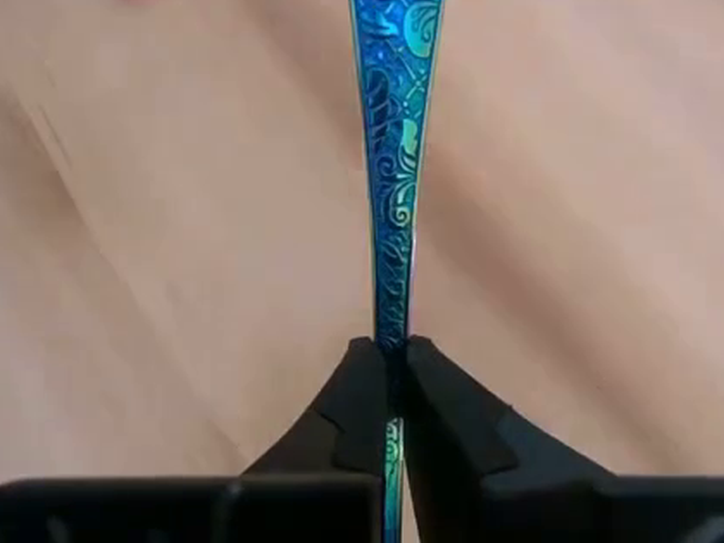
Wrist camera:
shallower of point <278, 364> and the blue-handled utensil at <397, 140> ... the blue-handled utensil at <397, 140>
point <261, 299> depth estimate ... 0.220 m
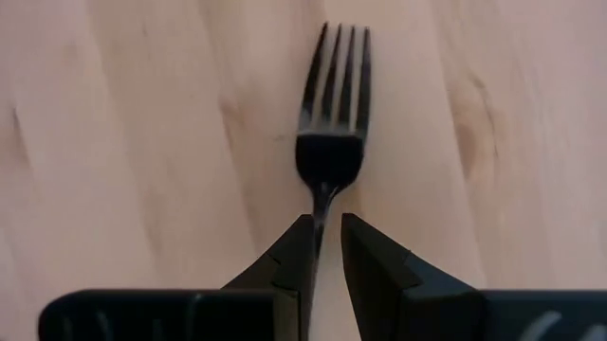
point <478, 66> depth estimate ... 0.120 m
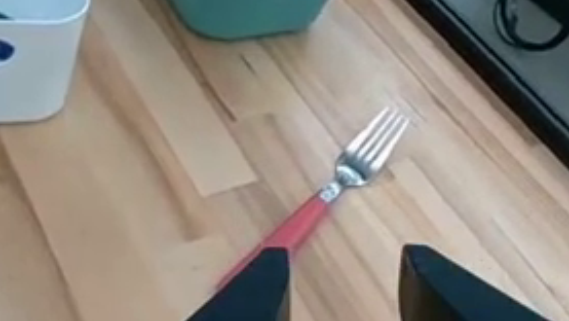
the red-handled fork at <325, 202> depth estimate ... 0.420 m
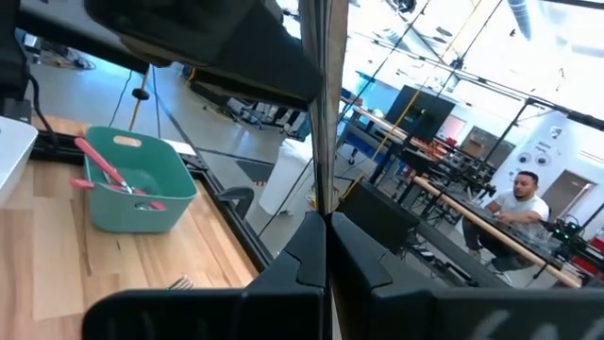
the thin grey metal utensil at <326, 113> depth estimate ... 0.108 m
